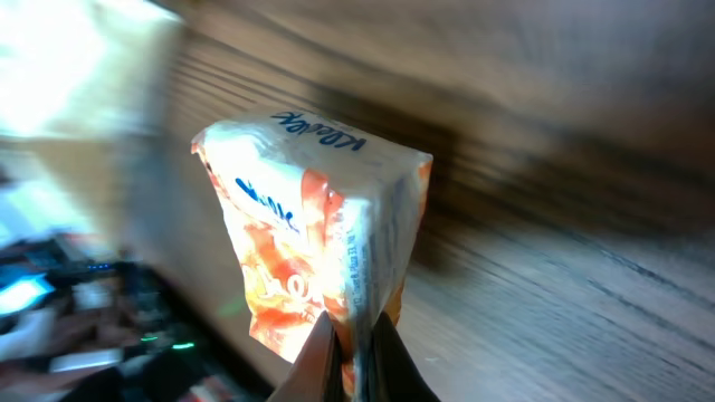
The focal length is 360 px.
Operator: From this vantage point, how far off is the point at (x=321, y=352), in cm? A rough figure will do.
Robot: 7 centimetres
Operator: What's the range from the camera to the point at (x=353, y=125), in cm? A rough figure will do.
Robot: 10 centimetres
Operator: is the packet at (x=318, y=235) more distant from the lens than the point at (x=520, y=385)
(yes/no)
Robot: no
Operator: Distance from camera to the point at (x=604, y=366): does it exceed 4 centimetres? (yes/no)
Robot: yes
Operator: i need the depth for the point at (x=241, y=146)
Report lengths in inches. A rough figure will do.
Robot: 3 inches
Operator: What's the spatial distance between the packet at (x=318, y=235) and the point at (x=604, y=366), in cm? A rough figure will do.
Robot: 8 centimetres
